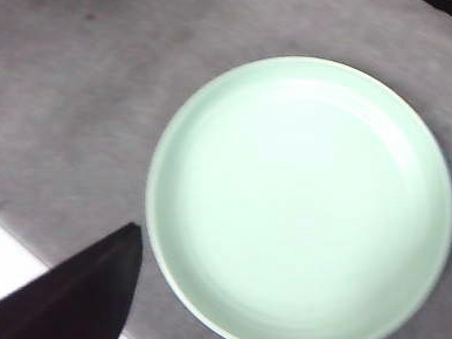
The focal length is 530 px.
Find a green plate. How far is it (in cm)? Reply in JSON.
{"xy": [300, 202], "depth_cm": 37.6}
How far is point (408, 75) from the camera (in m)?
0.427
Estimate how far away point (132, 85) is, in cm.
40.9
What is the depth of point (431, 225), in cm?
36.1
